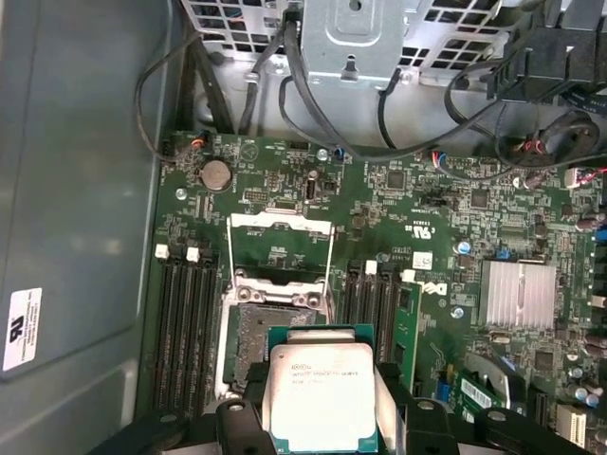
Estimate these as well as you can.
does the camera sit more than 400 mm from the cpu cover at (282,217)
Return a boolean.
false
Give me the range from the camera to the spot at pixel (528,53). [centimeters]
Somewhere near 18.5 cm.
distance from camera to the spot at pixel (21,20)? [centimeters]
Approximately 13.3 cm.
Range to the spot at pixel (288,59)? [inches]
The depth is 7.6 in.
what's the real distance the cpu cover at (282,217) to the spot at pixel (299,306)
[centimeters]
6.1 cm or so.
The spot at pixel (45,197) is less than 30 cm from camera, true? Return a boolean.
true
